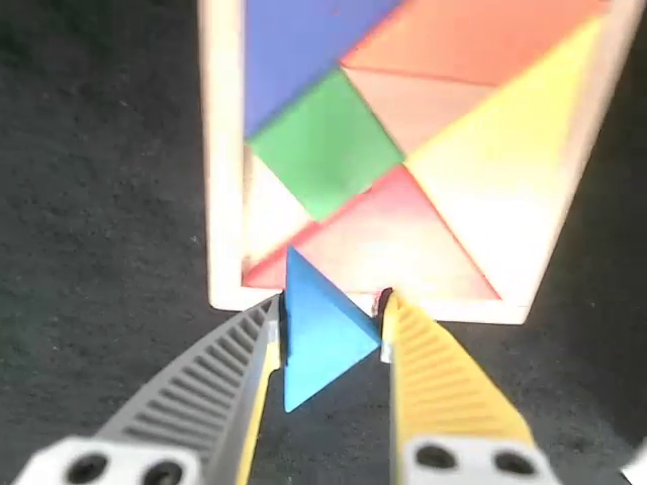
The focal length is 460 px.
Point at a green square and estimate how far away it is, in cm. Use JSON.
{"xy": [326, 140], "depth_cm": 14.5}
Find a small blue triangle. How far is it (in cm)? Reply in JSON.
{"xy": [318, 343], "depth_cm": 12.4}
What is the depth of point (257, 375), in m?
0.101
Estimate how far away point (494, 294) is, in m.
0.178
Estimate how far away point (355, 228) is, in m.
0.159
